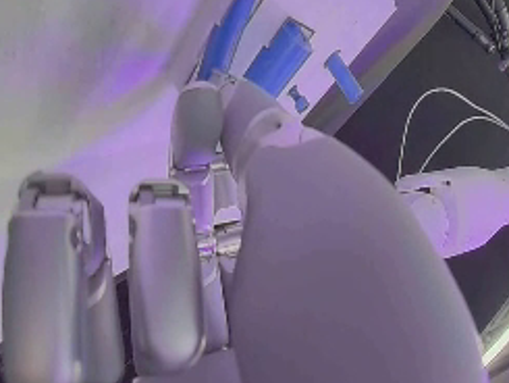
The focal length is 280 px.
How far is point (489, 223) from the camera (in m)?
0.384
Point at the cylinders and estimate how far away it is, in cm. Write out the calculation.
Pixel: (277, 55)
Edges: (266, 45), (299, 71)
Span in pixels = √((299 - 266)² + (71 - 45)²) = 42 px
Actual span ≈ 2.3 cm
Depth = focal length × actual span / span in pixels = 280 × 2.3 / 42 = 15.3 cm
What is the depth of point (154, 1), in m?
0.098
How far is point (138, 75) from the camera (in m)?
0.121
